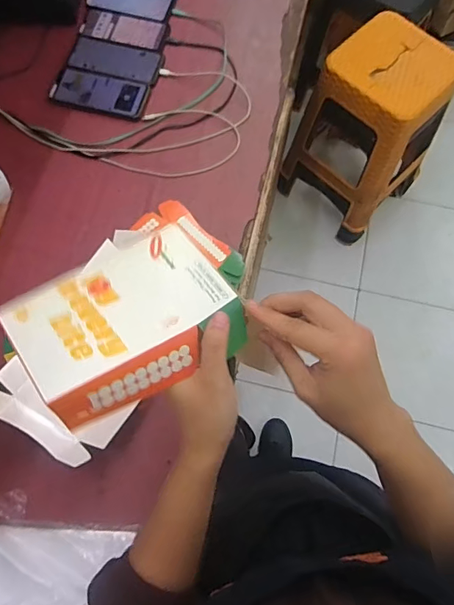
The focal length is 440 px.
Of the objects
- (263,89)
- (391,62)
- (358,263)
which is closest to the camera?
(263,89)

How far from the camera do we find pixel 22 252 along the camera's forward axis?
703 millimetres

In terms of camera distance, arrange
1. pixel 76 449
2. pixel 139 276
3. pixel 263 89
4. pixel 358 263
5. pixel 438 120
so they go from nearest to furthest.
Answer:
1. pixel 139 276
2. pixel 76 449
3. pixel 263 89
4. pixel 438 120
5. pixel 358 263

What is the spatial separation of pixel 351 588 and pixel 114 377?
197 mm

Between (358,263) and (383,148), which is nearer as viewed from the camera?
(383,148)

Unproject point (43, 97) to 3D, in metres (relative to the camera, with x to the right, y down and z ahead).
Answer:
(-0.329, -0.369, 0.796)

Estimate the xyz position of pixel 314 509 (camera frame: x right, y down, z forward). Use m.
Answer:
(0.091, 0.217, 0.463)

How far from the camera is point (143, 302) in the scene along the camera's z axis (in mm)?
316

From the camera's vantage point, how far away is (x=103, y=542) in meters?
0.563

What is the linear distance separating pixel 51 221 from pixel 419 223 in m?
1.365

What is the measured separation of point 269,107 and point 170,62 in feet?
0.702

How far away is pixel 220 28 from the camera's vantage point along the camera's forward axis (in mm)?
877

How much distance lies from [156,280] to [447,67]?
120.8 cm

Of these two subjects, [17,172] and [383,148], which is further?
[383,148]

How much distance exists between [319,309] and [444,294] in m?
1.510

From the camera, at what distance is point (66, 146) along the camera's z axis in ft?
2.544

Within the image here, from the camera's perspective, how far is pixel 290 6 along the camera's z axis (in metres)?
0.905

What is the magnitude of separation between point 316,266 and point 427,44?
0.824m

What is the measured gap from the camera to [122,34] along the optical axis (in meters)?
0.861

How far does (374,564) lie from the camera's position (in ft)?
0.995

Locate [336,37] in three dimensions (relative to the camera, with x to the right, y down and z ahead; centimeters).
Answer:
(36.1, -87.9, 146.7)

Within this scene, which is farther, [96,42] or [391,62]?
[391,62]

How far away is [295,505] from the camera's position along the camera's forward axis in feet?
1.542
